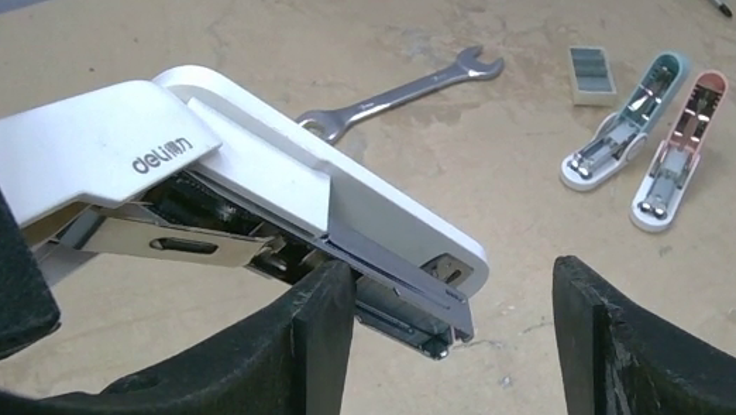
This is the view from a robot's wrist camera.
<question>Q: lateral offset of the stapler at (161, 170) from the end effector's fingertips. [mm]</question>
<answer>Left 51 millimeters</answer>
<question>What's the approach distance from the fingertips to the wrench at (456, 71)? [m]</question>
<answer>0.295 meters</answer>
